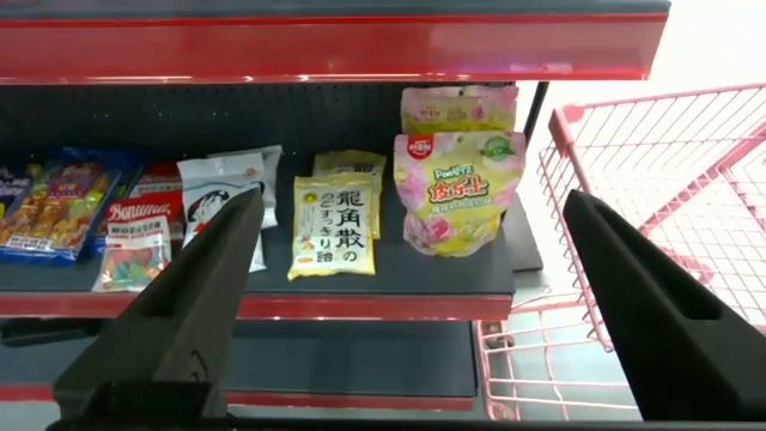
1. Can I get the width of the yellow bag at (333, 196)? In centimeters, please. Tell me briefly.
Best guess: 11.9 centimetres.
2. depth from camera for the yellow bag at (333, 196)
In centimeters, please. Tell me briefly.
65.4 centimetres or so.
